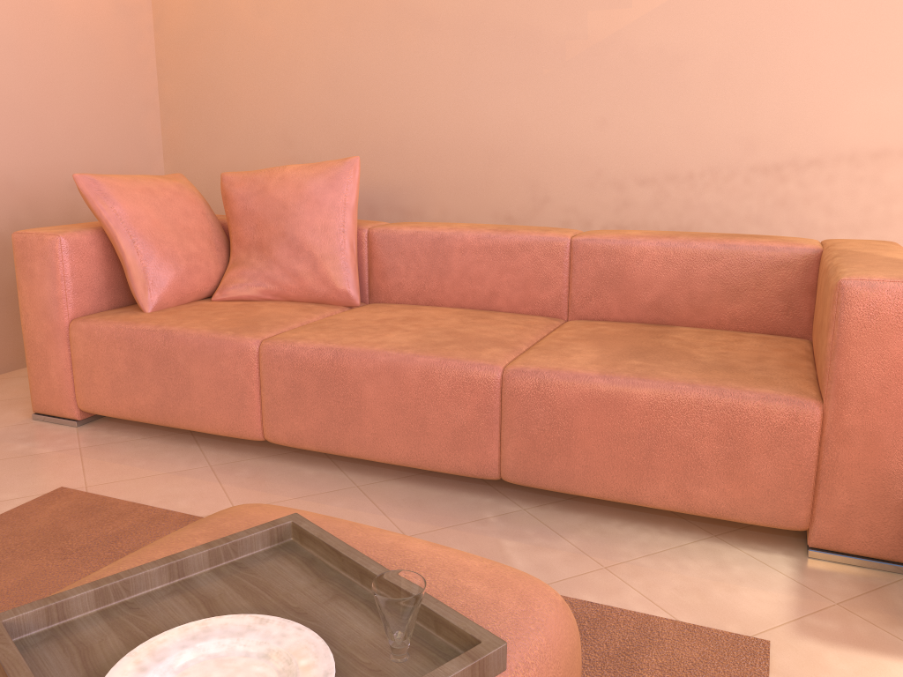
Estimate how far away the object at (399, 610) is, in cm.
87.0
